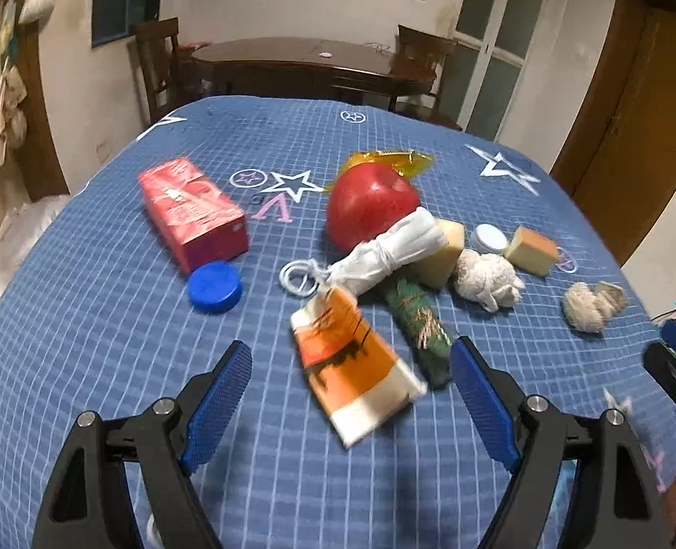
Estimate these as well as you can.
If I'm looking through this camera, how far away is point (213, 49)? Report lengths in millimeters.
Approximately 960 mm
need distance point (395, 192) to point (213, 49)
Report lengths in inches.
Approximately 52.5 in
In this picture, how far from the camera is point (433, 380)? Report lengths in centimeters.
Approximately 16.3 cm
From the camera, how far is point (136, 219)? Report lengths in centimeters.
Approximately 22.6 cm
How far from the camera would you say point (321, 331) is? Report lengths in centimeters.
Approximately 16.5 cm
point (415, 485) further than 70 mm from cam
Yes
